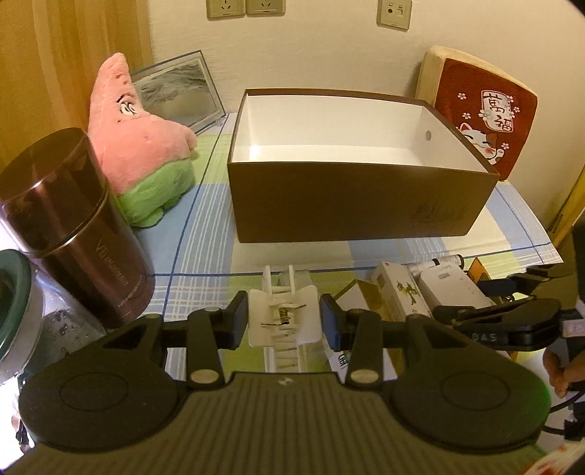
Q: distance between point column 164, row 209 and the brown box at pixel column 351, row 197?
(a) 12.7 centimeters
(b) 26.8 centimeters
b
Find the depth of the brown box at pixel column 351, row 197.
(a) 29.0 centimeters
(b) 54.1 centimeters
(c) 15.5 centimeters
a
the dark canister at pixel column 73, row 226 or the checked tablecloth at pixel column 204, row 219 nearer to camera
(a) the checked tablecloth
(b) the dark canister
b
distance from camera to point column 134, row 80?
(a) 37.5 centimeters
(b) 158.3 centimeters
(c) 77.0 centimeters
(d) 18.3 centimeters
a
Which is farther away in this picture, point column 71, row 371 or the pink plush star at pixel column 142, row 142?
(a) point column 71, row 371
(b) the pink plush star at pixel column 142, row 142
b
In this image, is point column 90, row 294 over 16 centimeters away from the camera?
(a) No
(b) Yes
b
